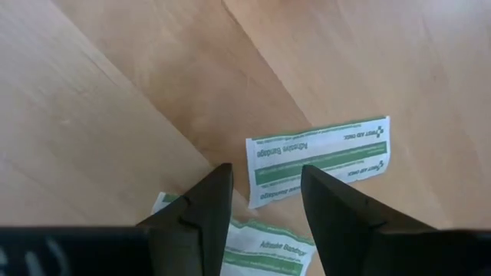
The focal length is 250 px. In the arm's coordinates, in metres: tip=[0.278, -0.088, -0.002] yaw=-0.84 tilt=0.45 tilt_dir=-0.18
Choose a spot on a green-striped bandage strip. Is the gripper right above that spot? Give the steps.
Green-striped bandage strip: pixel (318, 157)
Going straight down, the gripper lands at: (268, 179)
Error right in the picture ≈ 0.028 m
Error up in the picture ≈ 0.009 m
Picture right, in the arm's axes = (cos(yaw), sin(yaw)) = (cos(-0.84), sin(-0.84)) = (0.667, -0.745)
Picture up, in the arm's axes = (-sin(yaw), cos(yaw)) = (0.745, 0.667)
Move = error right × picture right + error up × picture up = 0.028 × (0.667, -0.745) + 0.009 × (0.745, 0.667) = (0.025, -0.015) m
New position = tip + move = (0.278, -0.088) + (0.025, -0.015) = (0.303, -0.103) m
Distance to move = √(0.025² + (-0.015)²) = 0.029 m
Lined up (within 0.02 m)? 0.029 ≥ 0.02, so no
